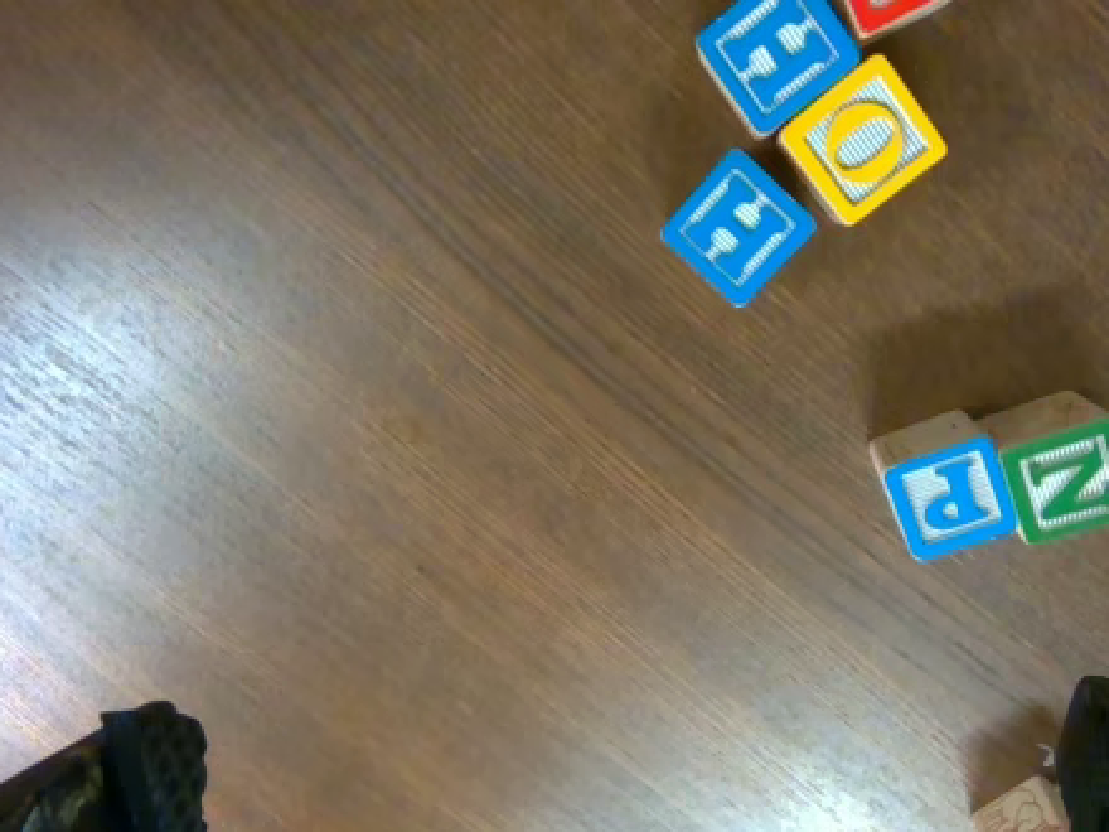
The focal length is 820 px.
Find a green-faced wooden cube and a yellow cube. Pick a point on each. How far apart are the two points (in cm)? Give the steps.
Green-faced wooden cube: pixel (1054, 437), depth ≈ 21.8 cm
Yellow cube: pixel (860, 139), depth ≈ 20.4 cm
Difference across the image ≈ 9.3 cm
Depth difference = 21.8 − 20.4 = 1.4 cm
Distance = √(difference across the image² + depth difference²) = √(9.3² + 1.4²) = 9.4 cm
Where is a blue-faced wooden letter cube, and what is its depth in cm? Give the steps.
Pixel: (737, 230)
Opposite edges: (698, 272), (778, 185)
Size in pixels = √((778 − 698)² + (272 − 185)²) = 118 px
Actual size ≈ 3.0 cm
Depth = focal length × actual size ÷ size in pixels = 820 × 3.0 ÷ 118 = 20.8 cm
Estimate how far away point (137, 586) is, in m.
0.321
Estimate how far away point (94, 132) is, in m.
0.269
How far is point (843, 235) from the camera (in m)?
0.240
